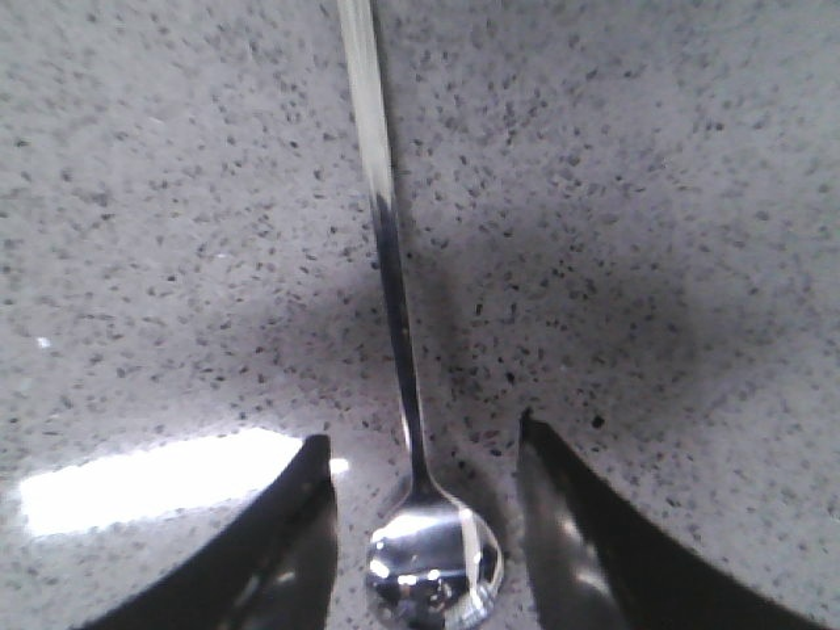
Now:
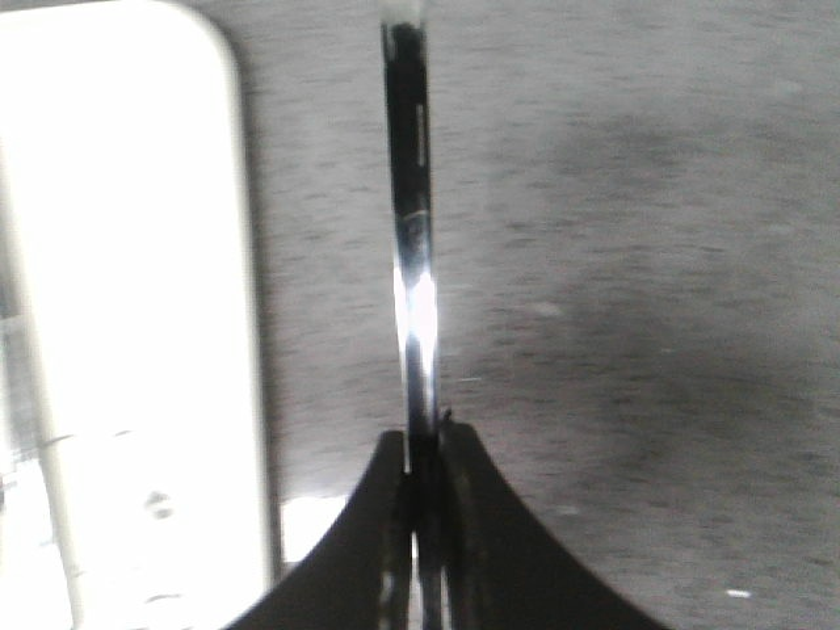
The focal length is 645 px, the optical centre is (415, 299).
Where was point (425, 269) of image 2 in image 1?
moved
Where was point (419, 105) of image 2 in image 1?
moved
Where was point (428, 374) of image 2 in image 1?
moved
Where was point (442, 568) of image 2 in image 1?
on the gripper
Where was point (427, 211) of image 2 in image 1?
moved
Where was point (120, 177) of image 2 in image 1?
out of view
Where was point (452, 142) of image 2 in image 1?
out of view
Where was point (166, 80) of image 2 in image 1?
out of view
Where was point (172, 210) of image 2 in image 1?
out of view
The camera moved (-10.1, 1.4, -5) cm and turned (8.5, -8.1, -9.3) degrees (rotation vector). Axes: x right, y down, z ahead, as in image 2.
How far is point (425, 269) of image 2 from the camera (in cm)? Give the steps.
Same point in image 1: it moved, so can't triangulate
Depth by eye: about 9.3 cm
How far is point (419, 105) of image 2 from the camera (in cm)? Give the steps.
Same point in image 1: it moved, so can't triangulate
Depth by eye: about 8.4 cm
